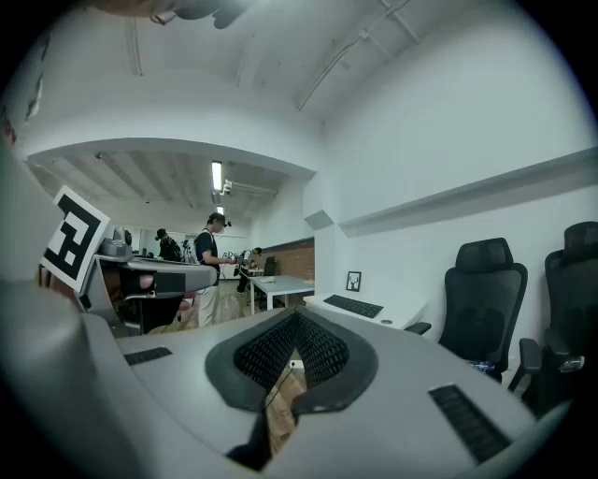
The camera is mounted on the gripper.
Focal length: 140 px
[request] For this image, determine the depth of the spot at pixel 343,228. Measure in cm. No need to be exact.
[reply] 157cm.
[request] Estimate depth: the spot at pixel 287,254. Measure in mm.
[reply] 3009mm.
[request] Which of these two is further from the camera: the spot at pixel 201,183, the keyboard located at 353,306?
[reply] The spot at pixel 201,183.
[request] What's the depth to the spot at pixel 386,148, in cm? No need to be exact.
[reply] 98cm.
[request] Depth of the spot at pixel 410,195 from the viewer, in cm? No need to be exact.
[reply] 84cm.
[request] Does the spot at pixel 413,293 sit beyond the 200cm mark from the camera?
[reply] No.
